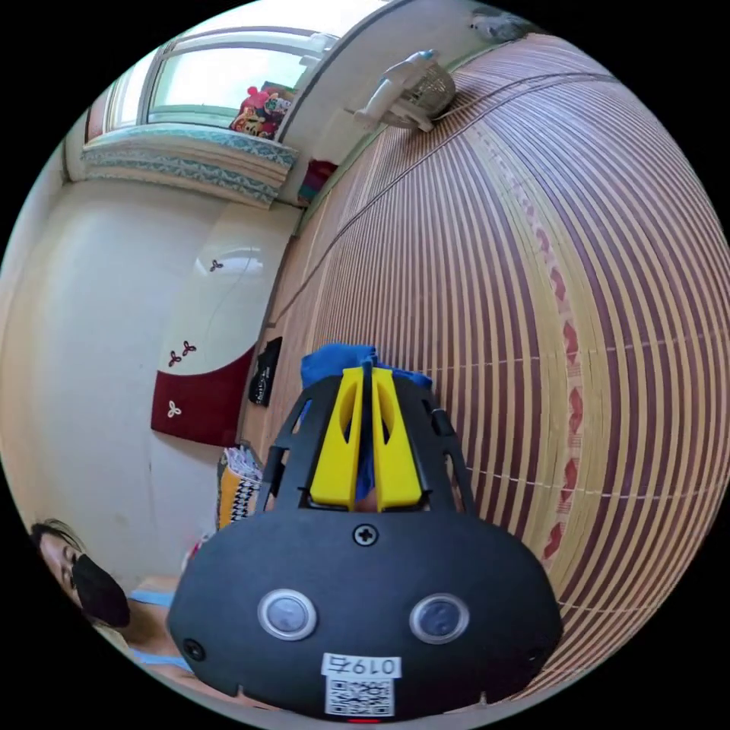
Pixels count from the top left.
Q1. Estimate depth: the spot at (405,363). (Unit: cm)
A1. ~24.6cm.

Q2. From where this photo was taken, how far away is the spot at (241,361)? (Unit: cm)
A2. ~124.1cm.

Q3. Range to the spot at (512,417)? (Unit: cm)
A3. ~13.4cm.

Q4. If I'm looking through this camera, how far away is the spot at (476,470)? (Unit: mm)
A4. ~149mm.

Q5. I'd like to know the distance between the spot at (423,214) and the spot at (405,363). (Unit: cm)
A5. ~22.8cm.

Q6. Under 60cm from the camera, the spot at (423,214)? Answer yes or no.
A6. Yes.

